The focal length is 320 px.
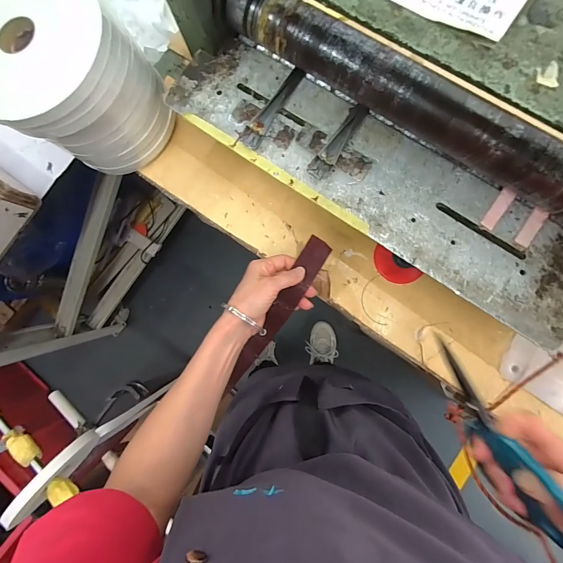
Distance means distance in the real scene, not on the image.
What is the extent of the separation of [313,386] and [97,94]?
476 millimetres

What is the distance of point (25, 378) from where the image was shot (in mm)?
1176

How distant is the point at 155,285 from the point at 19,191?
2.833ft

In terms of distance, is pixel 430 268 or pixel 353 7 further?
pixel 430 268

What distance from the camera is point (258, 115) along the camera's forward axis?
36.5cm

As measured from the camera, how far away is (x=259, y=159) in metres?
0.370

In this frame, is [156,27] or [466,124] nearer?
[466,124]

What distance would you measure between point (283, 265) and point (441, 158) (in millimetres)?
215

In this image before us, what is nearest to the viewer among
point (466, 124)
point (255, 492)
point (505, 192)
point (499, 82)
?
point (499, 82)

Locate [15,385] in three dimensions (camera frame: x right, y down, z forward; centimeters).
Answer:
(-94.0, 35.8, 114.6)

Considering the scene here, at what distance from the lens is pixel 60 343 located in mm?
919

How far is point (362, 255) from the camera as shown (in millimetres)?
453

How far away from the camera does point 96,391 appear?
1.214m

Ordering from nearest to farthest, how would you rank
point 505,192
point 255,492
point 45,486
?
point 255,492
point 505,192
point 45,486

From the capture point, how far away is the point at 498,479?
0.308 metres

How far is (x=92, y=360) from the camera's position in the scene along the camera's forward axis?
46.82 inches

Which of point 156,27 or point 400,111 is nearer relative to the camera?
point 400,111

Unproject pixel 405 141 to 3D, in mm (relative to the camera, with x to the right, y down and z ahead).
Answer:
(140, -161, 359)

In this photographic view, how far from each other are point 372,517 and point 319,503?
0.037m

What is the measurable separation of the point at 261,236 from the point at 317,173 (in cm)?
13.8

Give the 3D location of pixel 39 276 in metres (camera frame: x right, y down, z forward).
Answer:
(-0.636, -0.017, 0.827)

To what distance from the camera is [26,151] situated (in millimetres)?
502

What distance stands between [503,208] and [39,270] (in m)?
0.990
